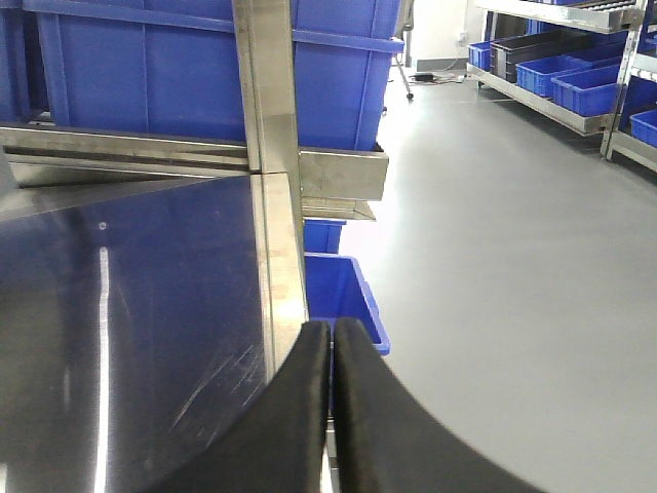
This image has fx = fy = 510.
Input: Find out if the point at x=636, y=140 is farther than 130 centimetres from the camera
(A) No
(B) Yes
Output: (B)
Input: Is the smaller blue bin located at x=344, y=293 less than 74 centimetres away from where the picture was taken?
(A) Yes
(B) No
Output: (B)
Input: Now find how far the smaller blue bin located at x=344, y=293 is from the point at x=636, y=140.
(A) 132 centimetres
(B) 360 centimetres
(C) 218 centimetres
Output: (C)
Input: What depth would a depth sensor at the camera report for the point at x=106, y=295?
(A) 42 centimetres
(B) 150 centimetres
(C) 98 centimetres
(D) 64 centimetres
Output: (A)
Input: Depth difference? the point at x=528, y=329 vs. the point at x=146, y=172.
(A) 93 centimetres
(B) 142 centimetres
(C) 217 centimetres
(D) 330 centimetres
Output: (A)
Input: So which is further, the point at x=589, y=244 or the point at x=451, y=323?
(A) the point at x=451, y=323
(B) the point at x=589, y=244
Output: (B)
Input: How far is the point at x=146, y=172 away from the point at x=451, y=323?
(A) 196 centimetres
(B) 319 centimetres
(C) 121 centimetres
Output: (C)
